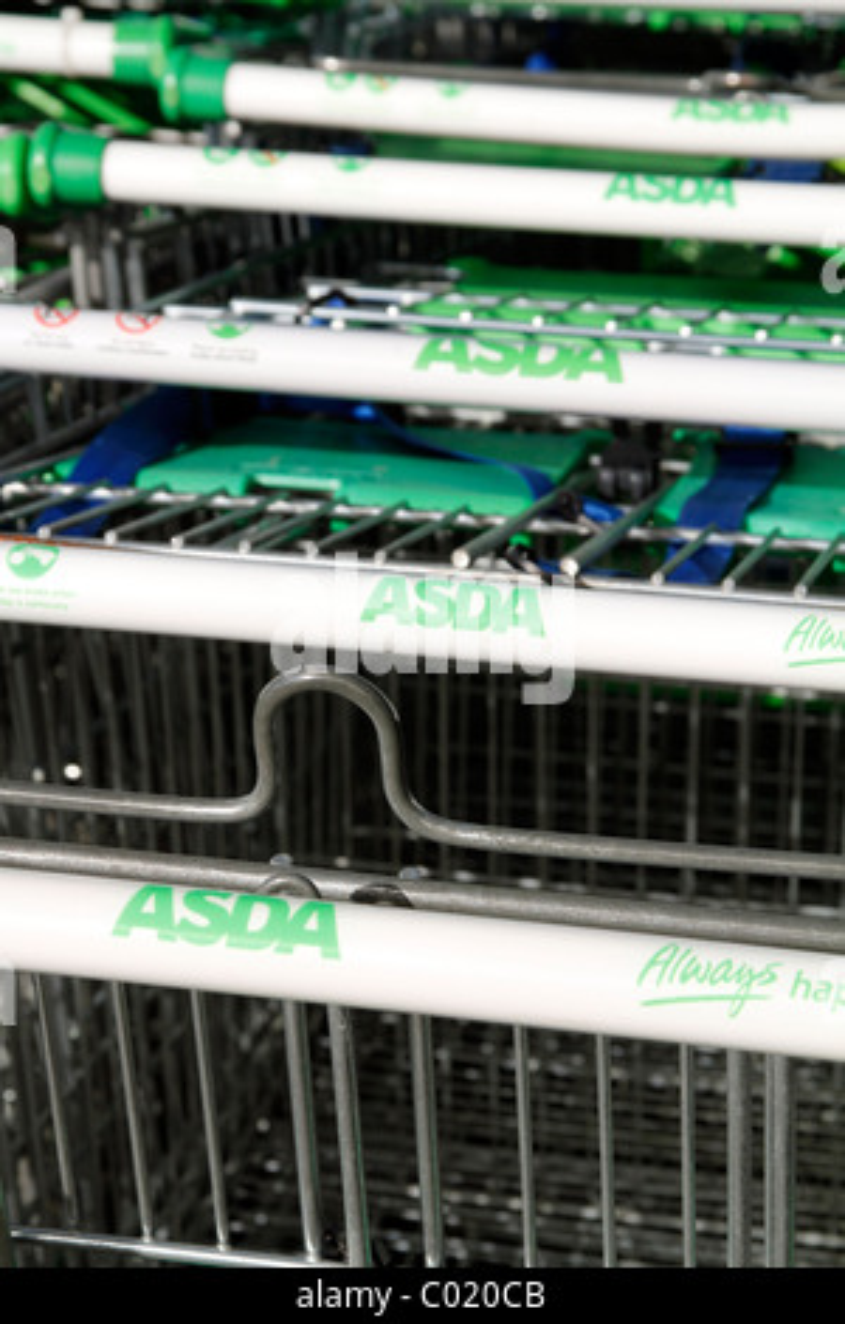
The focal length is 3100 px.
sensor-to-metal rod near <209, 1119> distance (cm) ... 96.1
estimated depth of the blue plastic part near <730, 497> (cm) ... 108.6
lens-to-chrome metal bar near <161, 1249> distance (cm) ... 97.0
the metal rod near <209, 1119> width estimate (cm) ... 0.4
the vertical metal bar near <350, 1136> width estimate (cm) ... 0.6
